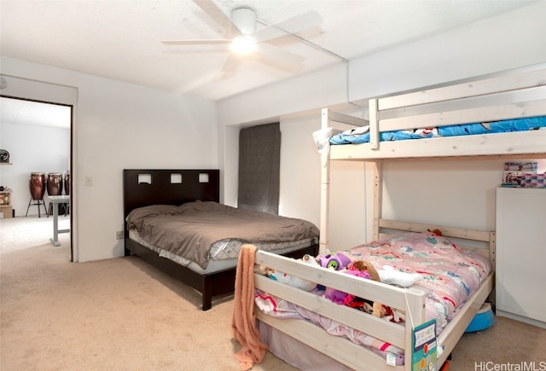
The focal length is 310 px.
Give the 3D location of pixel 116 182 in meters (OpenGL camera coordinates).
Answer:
(-2.10, 0.03, -4.12)

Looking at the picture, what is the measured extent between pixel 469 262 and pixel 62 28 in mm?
3815

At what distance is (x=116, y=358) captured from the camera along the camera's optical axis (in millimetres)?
1914

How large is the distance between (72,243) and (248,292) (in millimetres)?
3062

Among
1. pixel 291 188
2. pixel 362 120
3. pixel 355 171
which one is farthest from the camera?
pixel 291 188

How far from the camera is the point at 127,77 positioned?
3.94m

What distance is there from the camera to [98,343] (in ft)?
6.84

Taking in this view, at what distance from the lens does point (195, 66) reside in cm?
347

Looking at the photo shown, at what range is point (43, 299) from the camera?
108 inches

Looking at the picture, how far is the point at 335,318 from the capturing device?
5.03 ft

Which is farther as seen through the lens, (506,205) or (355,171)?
(355,171)

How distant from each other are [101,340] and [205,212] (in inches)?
88.8

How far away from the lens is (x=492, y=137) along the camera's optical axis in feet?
5.55

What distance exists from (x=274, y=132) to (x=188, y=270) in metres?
2.50

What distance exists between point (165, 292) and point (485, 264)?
280 cm

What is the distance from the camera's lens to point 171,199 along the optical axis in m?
4.54

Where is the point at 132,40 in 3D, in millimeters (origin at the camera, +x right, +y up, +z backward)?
(-1287, 1330, -2818)

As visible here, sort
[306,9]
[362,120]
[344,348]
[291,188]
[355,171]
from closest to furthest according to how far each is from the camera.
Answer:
[344,348]
[306,9]
[362,120]
[355,171]
[291,188]

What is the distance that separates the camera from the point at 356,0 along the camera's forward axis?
7.10 feet

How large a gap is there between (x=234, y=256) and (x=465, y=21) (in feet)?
8.91

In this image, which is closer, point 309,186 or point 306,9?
point 306,9

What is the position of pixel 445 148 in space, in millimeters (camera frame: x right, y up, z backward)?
(1043, 221, -1854)

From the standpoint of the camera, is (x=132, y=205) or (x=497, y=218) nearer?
(x=497, y=218)
